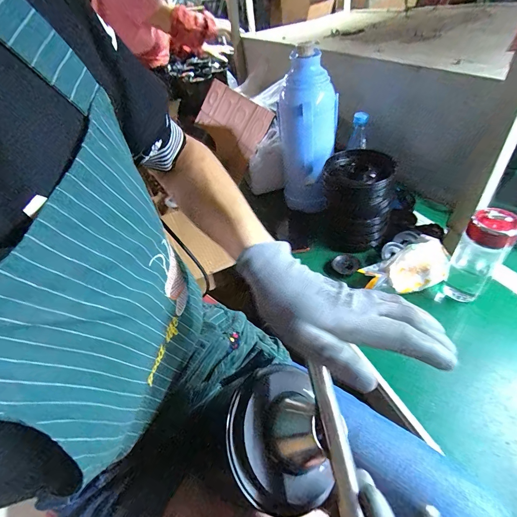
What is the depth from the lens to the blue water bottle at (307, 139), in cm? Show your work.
Edges: (307, 44), (307, 213)
Physical size across the view ~ 41.3 cm
Size in pixels = 213 - 44 = 169 px
Focal length ~ 310 px
Depth = focal length * physical size / size in pixels = 310 * 41.3 / 169 = 75.8 cm
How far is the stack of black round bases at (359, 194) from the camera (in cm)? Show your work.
Edges: (359, 148), (359, 252)
Physical size across the view ~ 23.3 cm
Size in pixels = 252 - 148 = 104 px
Depth = focal length * physical size / size in pixels = 310 * 23.3 / 104 = 69.5 cm
